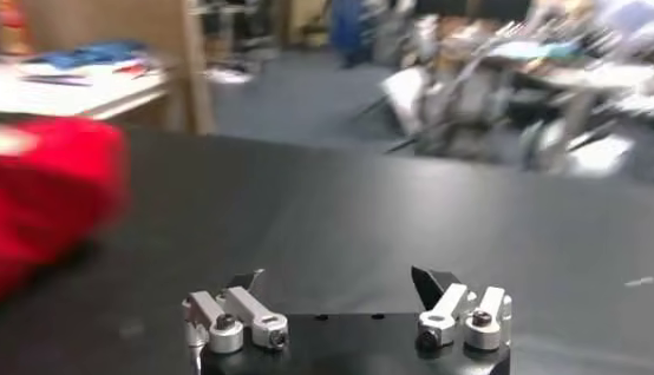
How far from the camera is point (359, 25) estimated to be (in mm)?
6992

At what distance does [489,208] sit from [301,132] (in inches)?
106.34

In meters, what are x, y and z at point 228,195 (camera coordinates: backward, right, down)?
(-0.479, -0.122, 0.009)

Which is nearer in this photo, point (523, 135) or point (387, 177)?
point (387, 177)

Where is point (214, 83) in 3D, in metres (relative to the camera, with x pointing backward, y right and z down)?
(-4.448, -1.300, -1.203)

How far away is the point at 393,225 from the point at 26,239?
33.3 centimetres

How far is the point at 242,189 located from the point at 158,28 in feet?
3.89

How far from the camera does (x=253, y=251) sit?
380 millimetres

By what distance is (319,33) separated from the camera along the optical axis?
7.17 m

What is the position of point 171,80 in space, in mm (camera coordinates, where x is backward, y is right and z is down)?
(-1142, -461, -317)

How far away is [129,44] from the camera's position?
1100 millimetres

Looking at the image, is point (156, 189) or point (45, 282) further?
point (156, 189)

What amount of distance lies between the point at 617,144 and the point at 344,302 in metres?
2.93

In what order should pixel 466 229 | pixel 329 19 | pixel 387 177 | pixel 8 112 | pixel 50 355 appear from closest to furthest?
pixel 50 355, pixel 466 229, pixel 387 177, pixel 8 112, pixel 329 19

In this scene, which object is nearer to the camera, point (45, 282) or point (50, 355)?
point (50, 355)

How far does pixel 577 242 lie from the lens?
1.384ft

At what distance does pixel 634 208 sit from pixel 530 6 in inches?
138.49

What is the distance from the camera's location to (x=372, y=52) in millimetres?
6180

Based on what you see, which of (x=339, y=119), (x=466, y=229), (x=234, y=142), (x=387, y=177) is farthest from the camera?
(x=339, y=119)

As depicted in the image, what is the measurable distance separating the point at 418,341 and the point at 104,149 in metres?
0.27

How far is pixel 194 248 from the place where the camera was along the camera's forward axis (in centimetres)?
38.1

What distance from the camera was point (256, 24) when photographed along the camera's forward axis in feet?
20.10

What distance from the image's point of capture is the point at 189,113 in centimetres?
124.3
